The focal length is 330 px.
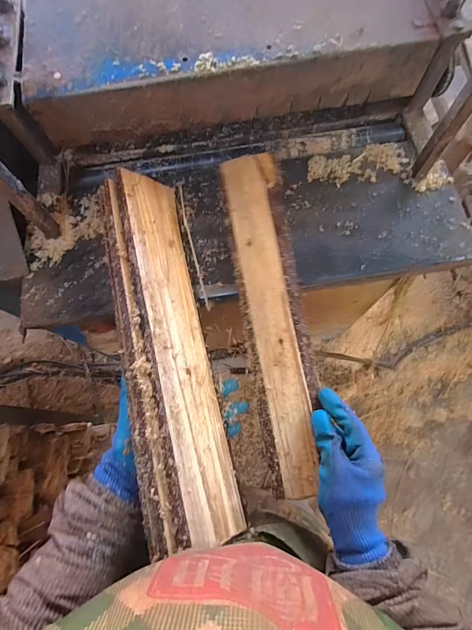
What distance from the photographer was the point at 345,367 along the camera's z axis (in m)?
1.275

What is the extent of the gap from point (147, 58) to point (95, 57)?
75mm

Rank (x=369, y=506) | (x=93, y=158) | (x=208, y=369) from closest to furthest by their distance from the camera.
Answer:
(x=369, y=506)
(x=208, y=369)
(x=93, y=158)

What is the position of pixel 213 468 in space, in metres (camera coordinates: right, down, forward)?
(-0.026, 0.175, 0.376)

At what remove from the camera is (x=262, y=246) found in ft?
1.562

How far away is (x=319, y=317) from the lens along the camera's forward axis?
3.440 ft

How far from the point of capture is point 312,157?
55.2 cm

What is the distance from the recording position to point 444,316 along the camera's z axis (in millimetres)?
1335

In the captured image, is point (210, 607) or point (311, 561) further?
point (311, 561)

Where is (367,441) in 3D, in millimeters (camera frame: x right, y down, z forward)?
(143, 138, 359)

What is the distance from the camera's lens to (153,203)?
1.598 feet

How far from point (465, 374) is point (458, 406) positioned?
12.9 centimetres

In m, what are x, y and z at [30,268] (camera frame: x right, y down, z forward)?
(-0.321, -0.072, 0.516)

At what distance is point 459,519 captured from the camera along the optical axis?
1.165 m

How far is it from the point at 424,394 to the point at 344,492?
114.0 centimetres

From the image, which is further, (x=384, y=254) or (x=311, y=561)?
(x=384, y=254)

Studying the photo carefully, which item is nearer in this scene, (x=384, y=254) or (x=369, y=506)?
(x=369, y=506)

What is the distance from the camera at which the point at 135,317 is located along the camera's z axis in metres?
0.399

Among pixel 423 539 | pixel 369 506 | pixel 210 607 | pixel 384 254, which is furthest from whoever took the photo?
pixel 423 539

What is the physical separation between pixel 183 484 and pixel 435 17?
68.7 centimetres

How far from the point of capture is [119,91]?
458 millimetres

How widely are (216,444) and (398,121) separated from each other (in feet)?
2.004

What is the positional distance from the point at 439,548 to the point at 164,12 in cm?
163.5
